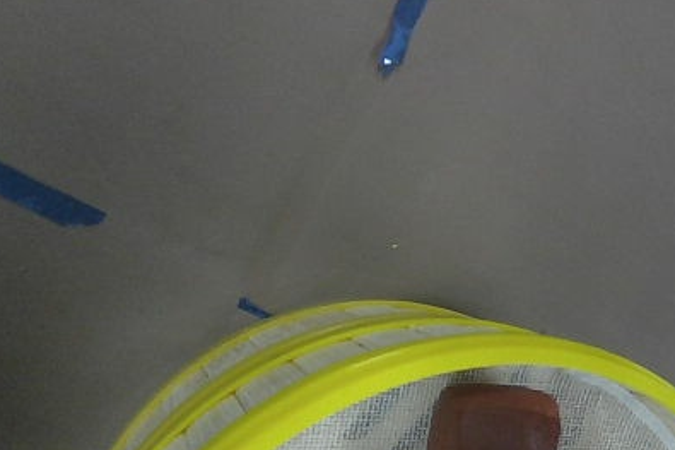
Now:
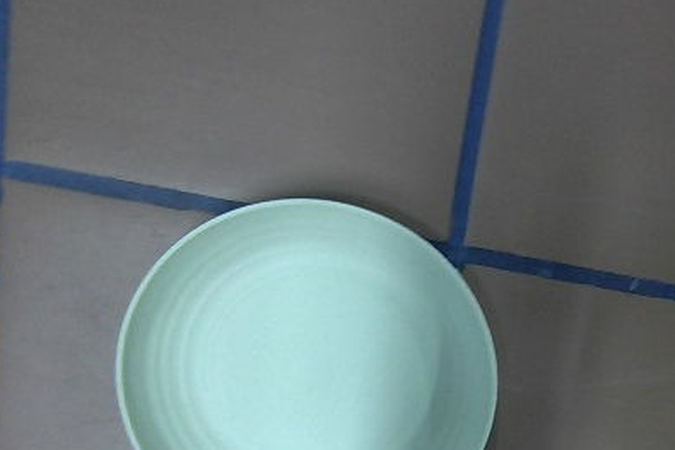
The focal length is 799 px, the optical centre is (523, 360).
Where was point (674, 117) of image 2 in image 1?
out of view
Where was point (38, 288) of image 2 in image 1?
out of view
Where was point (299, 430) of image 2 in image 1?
out of view
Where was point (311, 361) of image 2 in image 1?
out of view
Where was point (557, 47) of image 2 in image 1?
out of view
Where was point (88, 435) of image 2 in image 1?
out of view
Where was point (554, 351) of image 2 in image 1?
out of view
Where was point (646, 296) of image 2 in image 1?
out of view
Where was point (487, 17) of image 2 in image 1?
out of view
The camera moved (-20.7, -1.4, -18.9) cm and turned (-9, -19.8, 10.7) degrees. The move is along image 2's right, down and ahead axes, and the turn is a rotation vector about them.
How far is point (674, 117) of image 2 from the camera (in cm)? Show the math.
Match in image 1: out of view, so can't triangulate
Depth by eye: about 44.4 cm
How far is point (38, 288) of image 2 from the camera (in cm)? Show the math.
Match in image 1: out of view, so can't triangulate
Depth by eye: about 42.3 cm
